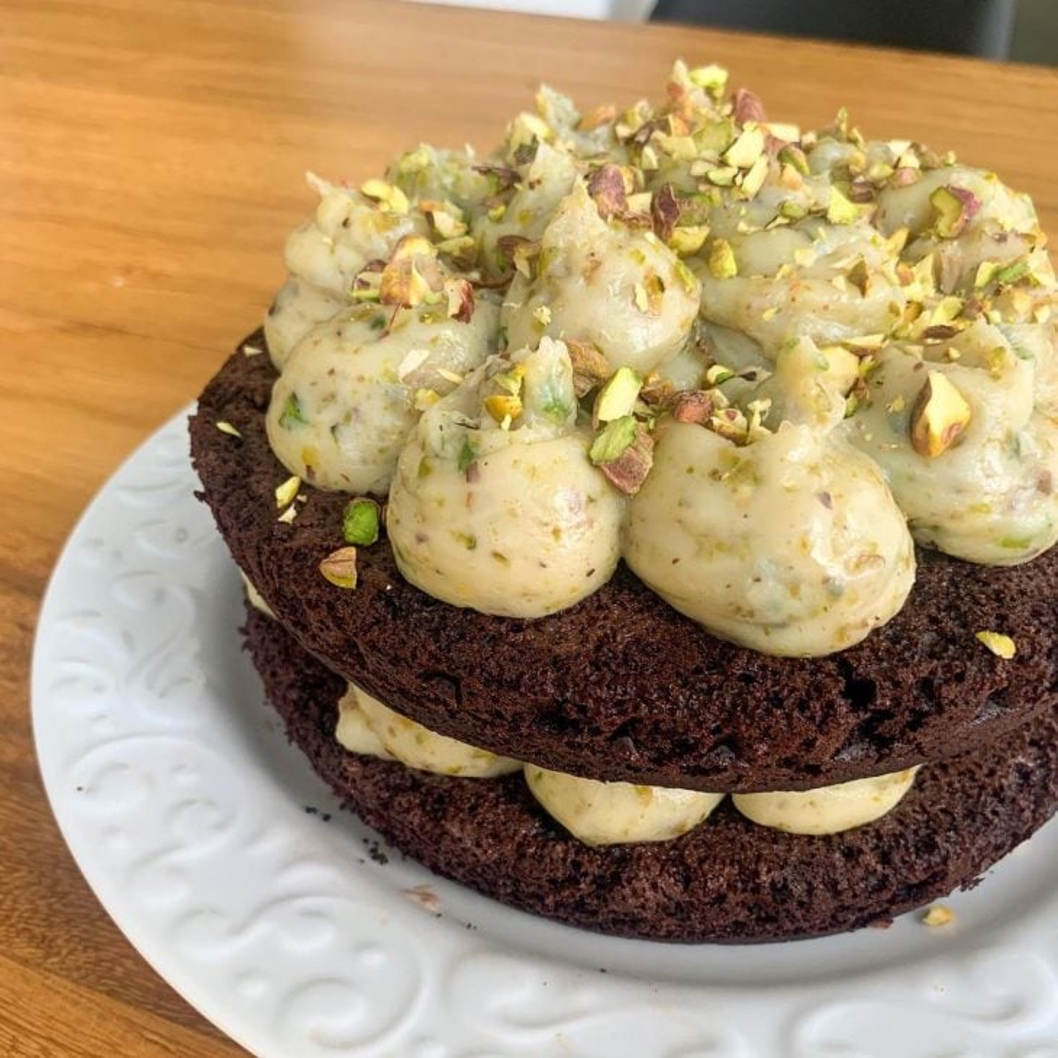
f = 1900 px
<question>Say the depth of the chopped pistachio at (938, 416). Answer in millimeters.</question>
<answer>Close to 304 millimeters.</answer>
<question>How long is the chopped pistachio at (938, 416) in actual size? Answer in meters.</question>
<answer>It's about 0.013 meters long.</answer>
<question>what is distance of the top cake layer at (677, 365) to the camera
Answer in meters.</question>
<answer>Roughly 0.333 meters from the viewpoint.</answer>
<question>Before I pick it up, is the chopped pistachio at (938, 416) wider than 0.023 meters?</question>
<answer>no</answer>
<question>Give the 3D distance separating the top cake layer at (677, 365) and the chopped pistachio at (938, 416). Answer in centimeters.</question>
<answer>Roughly 5.0 centimeters in a straight line.</answer>
